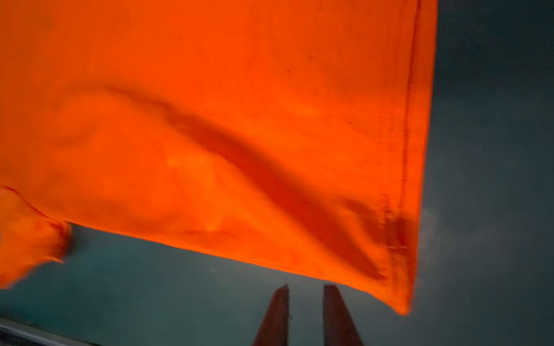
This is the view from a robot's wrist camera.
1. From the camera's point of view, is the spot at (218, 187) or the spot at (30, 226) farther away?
My answer is the spot at (30, 226).
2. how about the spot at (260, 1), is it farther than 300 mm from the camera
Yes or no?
No
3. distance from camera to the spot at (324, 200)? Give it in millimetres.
200 mm from the camera.
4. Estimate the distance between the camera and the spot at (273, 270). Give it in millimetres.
The spot at (273, 270) sits about 245 mm away.
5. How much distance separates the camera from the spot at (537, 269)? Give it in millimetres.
Its depth is about 163 mm.
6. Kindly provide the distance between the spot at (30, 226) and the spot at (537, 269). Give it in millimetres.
It's about 464 mm.
